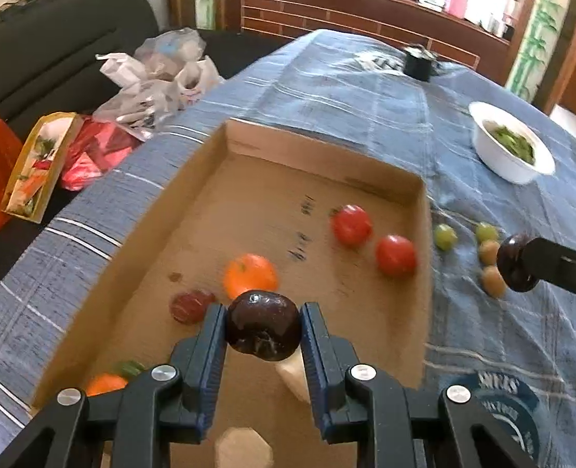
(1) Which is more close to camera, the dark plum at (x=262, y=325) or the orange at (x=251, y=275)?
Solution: The dark plum is closer to the camera.
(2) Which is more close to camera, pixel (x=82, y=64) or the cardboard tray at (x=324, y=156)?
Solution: The cardboard tray at (x=324, y=156) is closer to the camera.
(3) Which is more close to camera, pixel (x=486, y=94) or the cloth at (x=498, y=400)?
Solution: The cloth at (x=498, y=400) is closer to the camera.
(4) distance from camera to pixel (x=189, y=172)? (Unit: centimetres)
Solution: The camera is 26 cm from pixel (x=189, y=172).
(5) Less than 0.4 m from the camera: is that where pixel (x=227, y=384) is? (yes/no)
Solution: yes
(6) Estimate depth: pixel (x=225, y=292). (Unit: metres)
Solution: Somewhere near 0.23 m.
